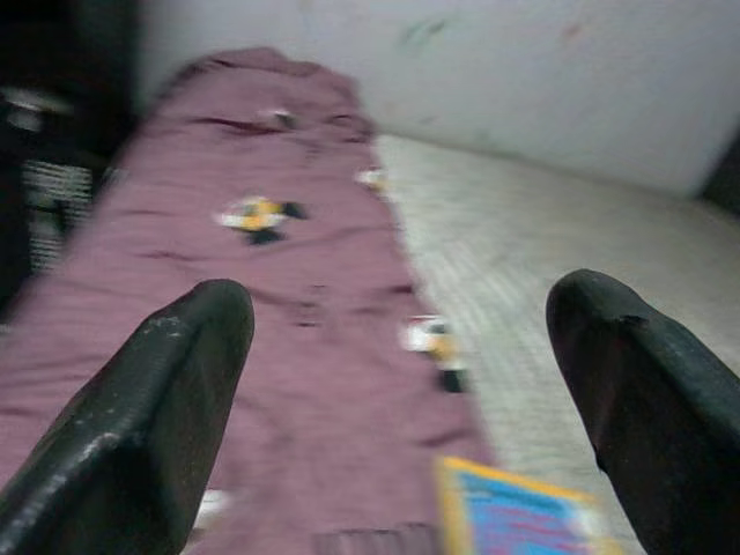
<question>Given the spot at pixel (450, 206) and the spot at pixel (587, 424), return the one farther from the camera.</question>
<answer>the spot at pixel (450, 206)</answer>
<question>Say how far the spot at pixel (223, 132) is from the spot at pixel (450, 206).</question>
<answer>48.1 cm</answer>
<question>What's the range from the camera to the spot at pixel (71, 335)?</question>
<answer>43.4 cm</answer>
